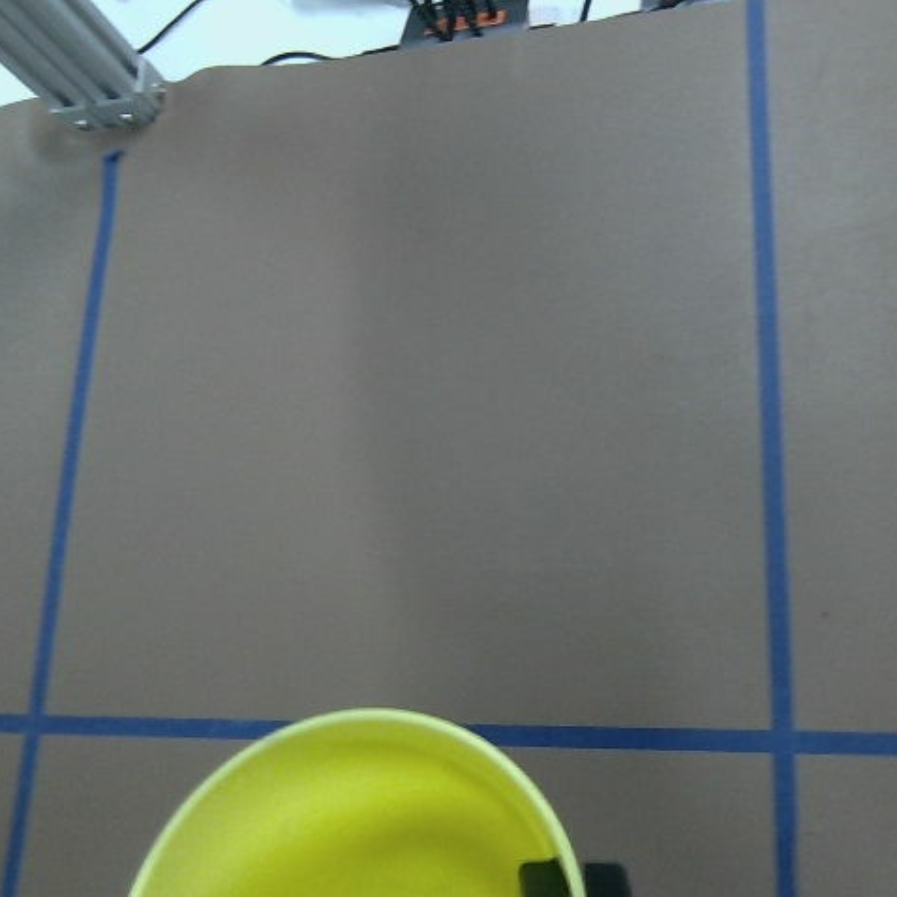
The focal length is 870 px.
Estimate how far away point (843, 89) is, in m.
0.469
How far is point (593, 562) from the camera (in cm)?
43.5
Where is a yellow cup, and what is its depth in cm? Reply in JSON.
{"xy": [355, 802], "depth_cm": 21.2}
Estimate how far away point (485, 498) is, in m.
0.455
